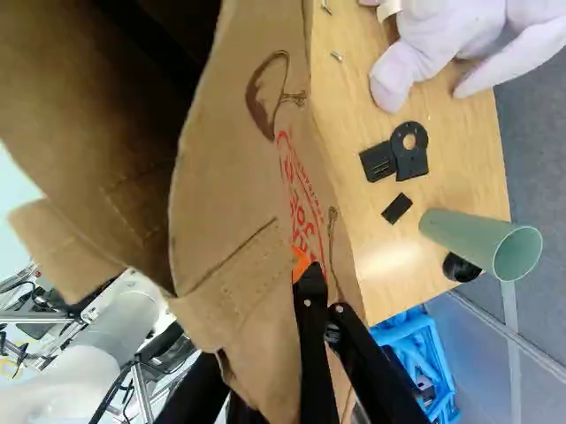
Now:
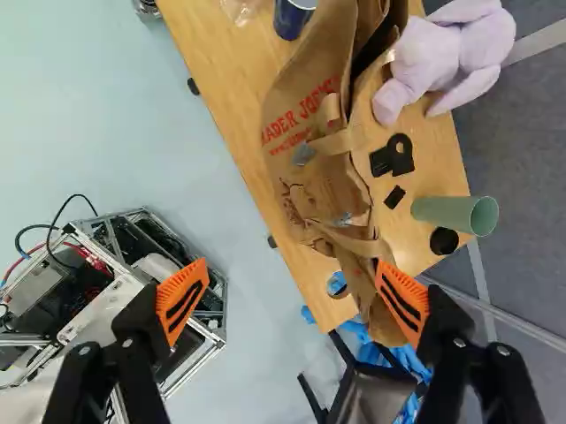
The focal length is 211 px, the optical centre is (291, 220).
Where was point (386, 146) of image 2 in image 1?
[388, 139]
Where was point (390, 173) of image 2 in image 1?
[393, 177]
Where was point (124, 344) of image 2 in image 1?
on the gripper
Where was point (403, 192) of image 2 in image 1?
[410, 202]
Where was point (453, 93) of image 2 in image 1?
[497, 61]
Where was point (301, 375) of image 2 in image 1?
hidden
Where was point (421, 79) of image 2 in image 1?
[440, 39]
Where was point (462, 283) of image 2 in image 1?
[488, 304]
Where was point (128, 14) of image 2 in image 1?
out of view
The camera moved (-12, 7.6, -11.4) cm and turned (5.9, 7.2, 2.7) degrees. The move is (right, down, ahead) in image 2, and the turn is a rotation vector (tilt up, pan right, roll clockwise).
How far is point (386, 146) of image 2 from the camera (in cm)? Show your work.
Match in image 1: (388, 139)
Lens distortion: small
Corrected for the turn = (388, 139) rotated by (-5.9, -7.2, -2.7) degrees = (352, 163)
Parallax in x = 352 - 386 = -34 px
Pixels from centre = 352 - 291 = 61 px
Depth = (focal length * move right - pixels from centre * move ahead) / parallax = (211 * (-12) - 61 * (-11.4)) / (-34) = (-2532 - (-695.4)) / (-34) = -1836.6 / (-34) = 54.0 cm
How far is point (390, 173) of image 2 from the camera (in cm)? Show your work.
Match in image 1: (393, 177)
Lens distortion: small
Corrected for the turn = (393, 177) rotated by (-5.9, -7.2, -2.7) degrees = (359, 197)
Parallax in x = 359 - 390 = -31 px
Pixels from centre = 359 - 291 = 68 px
Depth = (focal length * move right - pixels from centre * move ahead) / parallax = (211 * (-12) - 68 * (-11.4)) / (-31) = (-2532 - (-775.2)) / (-31) = -1756.8 / (-31) = 56.7 cm
